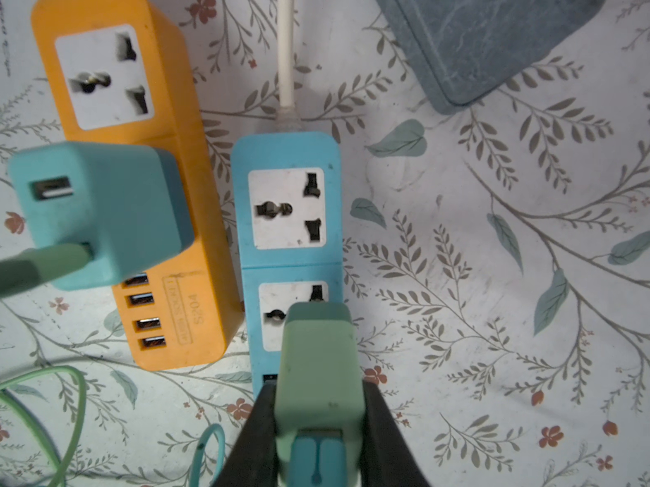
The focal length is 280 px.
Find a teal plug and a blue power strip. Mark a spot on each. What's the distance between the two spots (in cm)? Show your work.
Teal plug: at (100, 195), depth ≈ 8.0 cm
Blue power strip: at (285, 166), depth ≈ 12.4 cm
Difference in the image plane ≈ 5.2 cm
Depth difference = 12.4 − 8.0 = 4.4 cm
Straight-line distance = √(difference in the image plane² + depth difference²) = √(5.2² + 4.4²) = 6.8 cm
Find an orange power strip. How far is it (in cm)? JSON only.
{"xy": [180, 311], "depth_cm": 13.8}
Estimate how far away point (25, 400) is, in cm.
18.3
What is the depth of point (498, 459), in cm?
19.2
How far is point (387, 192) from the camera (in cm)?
15.5
